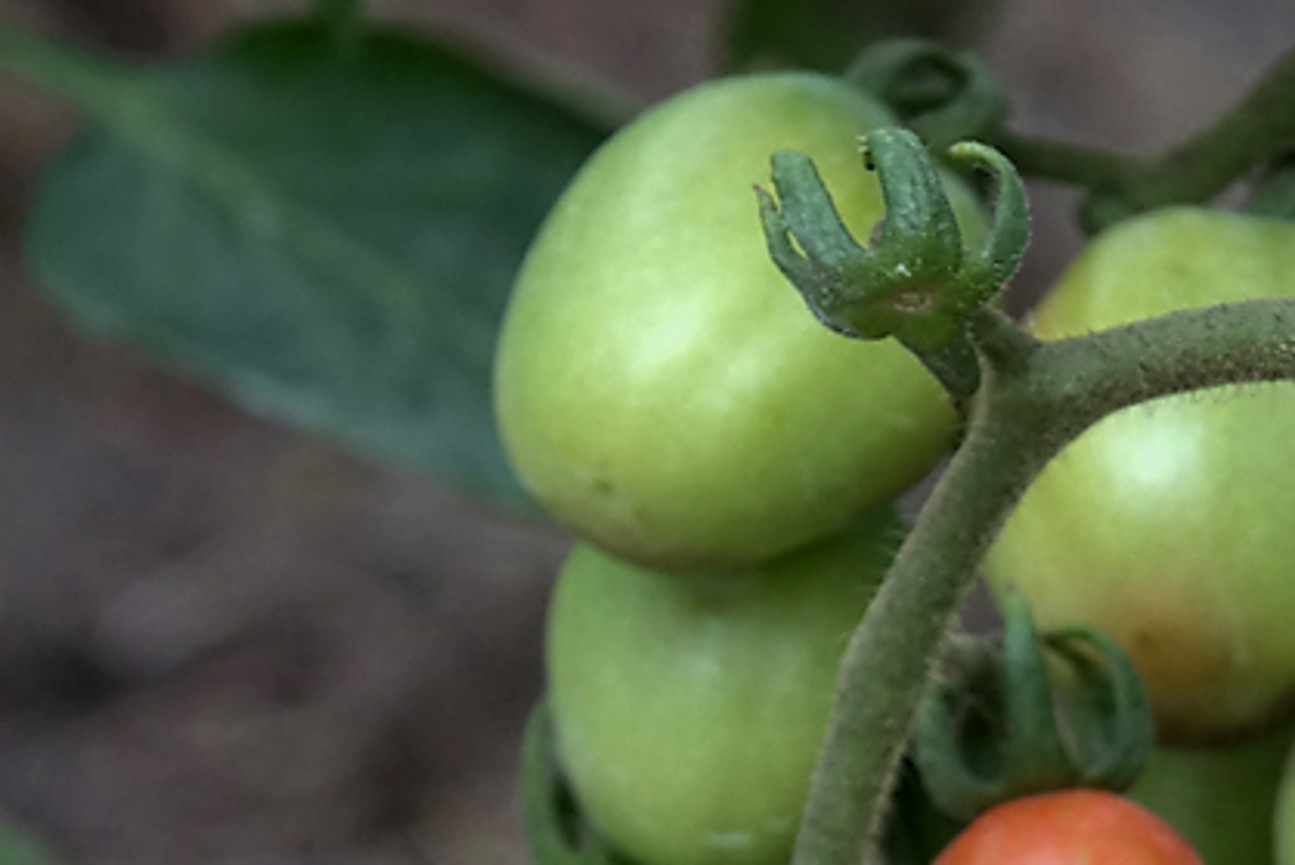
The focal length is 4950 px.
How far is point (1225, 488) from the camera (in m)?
0.485
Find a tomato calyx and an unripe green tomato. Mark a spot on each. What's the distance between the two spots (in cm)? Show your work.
Tomato calyx: at (1014, 730), depth ≈ 47.4 cm
Unripe green tomato: at (1225, 485), depth ≈ 48.5 cm
Difference across the image ≈ 3.2 cm
Depth difference = 48.5 - 47.4 = 1.1 cm
Total distance = sqrt(difference across the image^2 + depth difference^2) = sqrt(3.2^2 + 1.1^2) = 3.4 cm
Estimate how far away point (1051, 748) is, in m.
0.475
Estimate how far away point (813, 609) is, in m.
0.499
